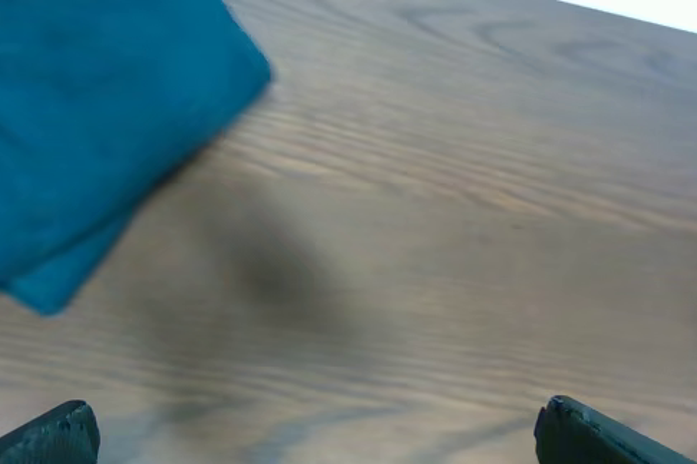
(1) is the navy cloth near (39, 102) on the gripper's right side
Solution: no
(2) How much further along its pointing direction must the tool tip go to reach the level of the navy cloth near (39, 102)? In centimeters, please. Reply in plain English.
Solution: The axial distance from the jaws to the navy cloth near (39, 102) is 21.6 centimeters.
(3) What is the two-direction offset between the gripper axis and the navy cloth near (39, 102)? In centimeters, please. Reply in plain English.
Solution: The sideways and vertical offset from the gripper's axis to the navy cloth near (39, 102) is 16.5 centimeters left and 3.5 centimeters up.
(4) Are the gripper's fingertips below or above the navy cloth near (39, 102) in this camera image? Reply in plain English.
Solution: The gripper's fingertips appear below the navy cloth near (39, 102) in the camera image.
